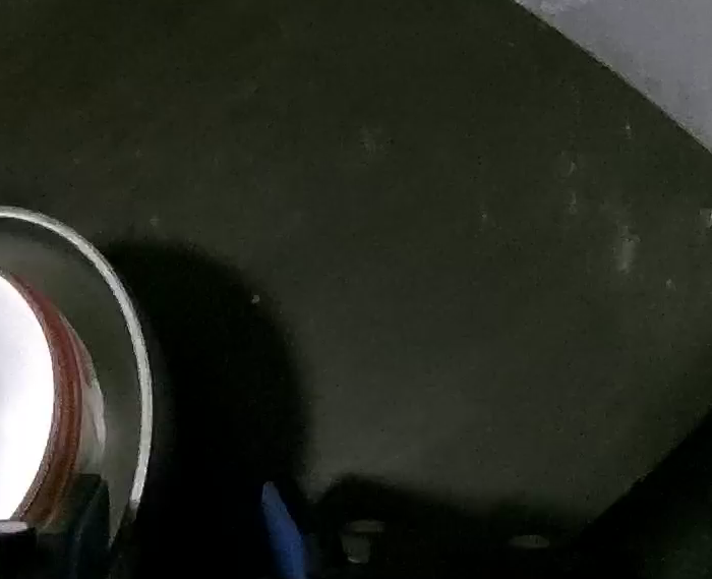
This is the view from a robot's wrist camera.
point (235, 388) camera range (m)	0.201
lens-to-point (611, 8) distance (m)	0.197
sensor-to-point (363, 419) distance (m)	0.190
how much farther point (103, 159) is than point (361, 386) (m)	0.049
